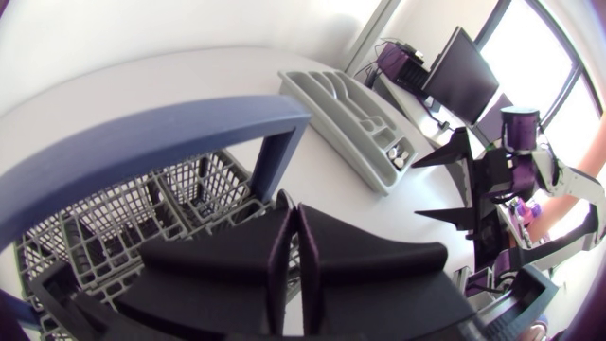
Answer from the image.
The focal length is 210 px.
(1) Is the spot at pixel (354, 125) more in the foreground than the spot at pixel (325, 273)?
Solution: No
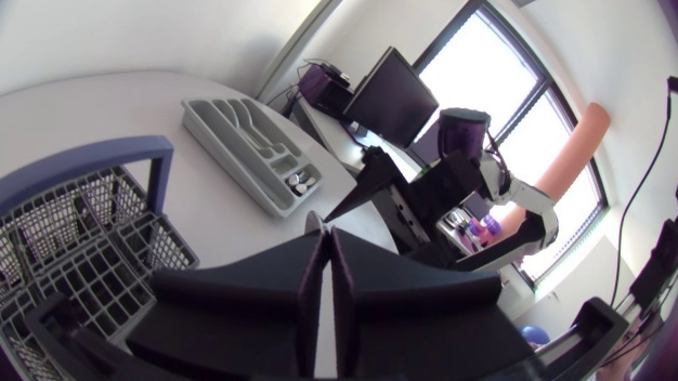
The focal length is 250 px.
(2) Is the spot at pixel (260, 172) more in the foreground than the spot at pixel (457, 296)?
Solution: No
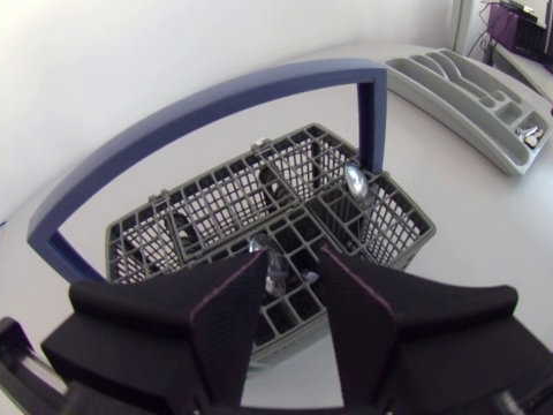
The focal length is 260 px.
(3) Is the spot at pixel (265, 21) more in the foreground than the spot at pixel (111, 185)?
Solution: No
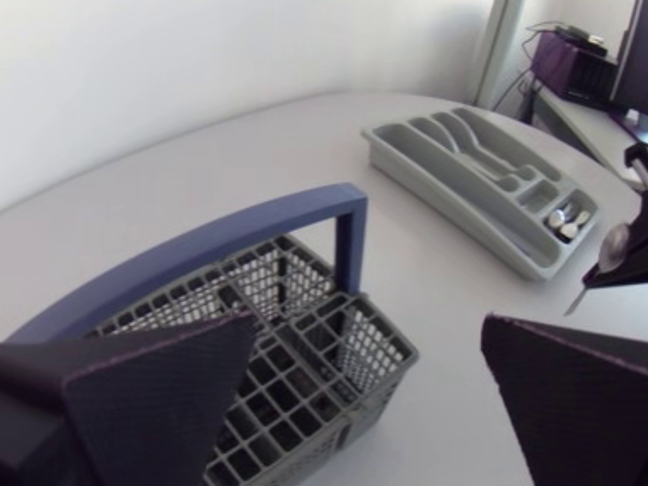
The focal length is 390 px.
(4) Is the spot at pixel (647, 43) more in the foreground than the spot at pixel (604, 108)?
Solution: Yes
